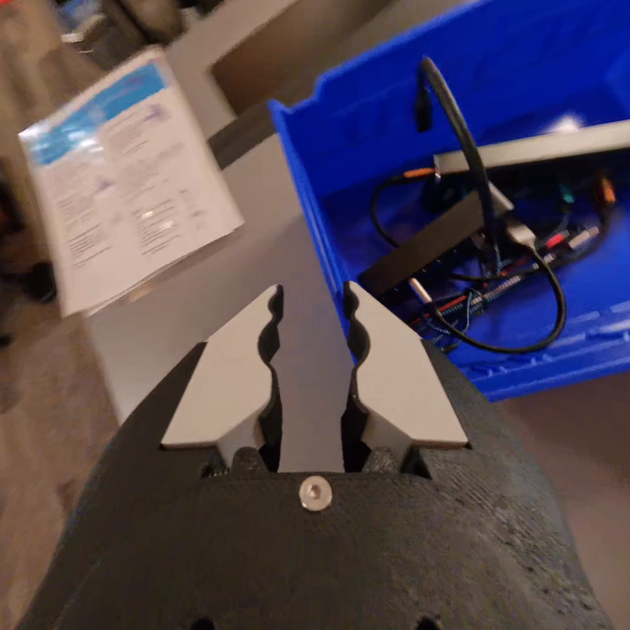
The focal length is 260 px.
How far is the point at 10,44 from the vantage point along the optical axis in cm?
180.0

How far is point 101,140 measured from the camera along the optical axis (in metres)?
0.34

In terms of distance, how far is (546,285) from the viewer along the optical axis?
19.9 cm

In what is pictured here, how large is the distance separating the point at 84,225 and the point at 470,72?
1.364ft

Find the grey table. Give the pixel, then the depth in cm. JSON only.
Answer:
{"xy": [279, 245], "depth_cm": 27.3}

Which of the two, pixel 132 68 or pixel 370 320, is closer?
pixel 370 320

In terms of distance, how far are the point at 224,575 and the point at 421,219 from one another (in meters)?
0.24

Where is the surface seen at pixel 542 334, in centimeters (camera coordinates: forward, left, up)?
(19.6, -16.9, -1.4)

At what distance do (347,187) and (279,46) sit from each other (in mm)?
207

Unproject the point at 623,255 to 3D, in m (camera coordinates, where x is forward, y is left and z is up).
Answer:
(0.193, -0.225, 0.043)

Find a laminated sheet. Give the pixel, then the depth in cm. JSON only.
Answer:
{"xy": [129, 177], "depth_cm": 31.9}

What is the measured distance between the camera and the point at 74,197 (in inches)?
13.07

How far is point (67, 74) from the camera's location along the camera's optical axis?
1.65 meters

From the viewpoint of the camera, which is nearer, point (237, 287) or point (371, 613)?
point (371, 613)

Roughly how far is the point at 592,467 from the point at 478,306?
0.15 metres

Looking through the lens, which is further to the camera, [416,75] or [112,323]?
[112,323]

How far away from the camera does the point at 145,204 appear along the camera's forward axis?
1.015ft

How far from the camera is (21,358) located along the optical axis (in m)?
1.47

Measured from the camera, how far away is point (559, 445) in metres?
0.20
